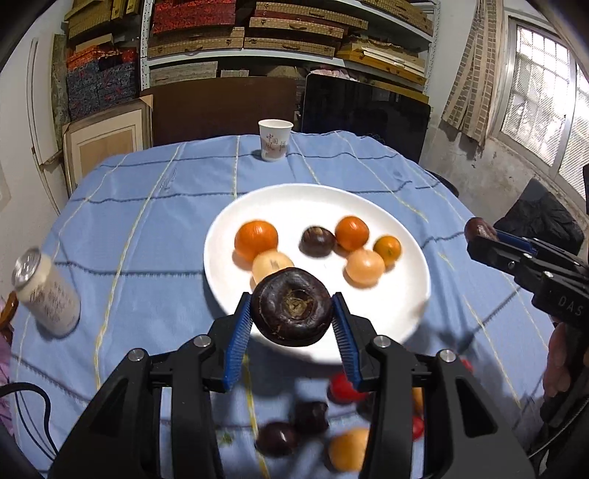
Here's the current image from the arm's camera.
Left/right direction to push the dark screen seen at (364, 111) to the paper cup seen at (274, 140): left.
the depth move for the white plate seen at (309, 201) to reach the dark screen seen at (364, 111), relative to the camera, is farther
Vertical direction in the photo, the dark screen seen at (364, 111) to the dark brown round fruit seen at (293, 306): down.
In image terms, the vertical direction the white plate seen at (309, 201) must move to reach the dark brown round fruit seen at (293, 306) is down.
